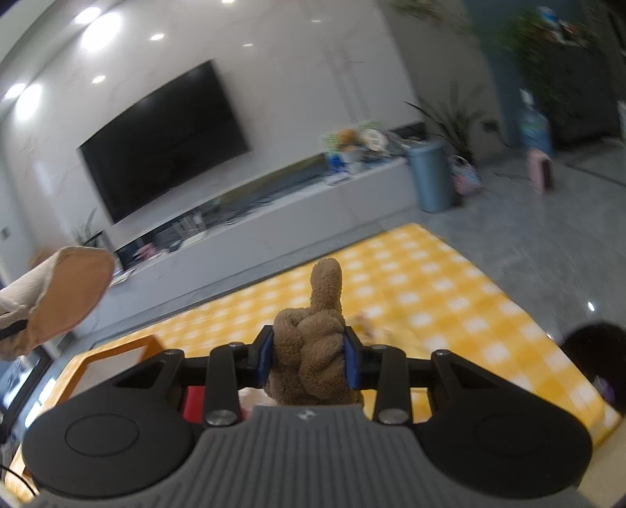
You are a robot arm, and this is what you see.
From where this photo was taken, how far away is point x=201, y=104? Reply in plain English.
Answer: From where the picture was taken, point x=201, y=104 is about 1.496 metres away.
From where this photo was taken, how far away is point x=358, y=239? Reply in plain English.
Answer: From where the picture was taken, point x=358, y=239 is about 1.612 metres away.
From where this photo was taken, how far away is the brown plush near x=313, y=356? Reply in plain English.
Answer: From where the picture was taken, the brown plush near x=313, y=356 is about 0.113 metres away.
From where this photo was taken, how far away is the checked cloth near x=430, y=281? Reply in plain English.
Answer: From where the picture was taken, the checked cloth near x=430, y=281 is about 0.430 metres away.
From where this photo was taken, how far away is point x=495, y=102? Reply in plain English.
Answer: From where the picture was taken, point x=495, y=102 is about 1.656 metres away.
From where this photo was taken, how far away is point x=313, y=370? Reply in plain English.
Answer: From where the picture was taken, point x=313, y=370 is about 0.111 metres away.
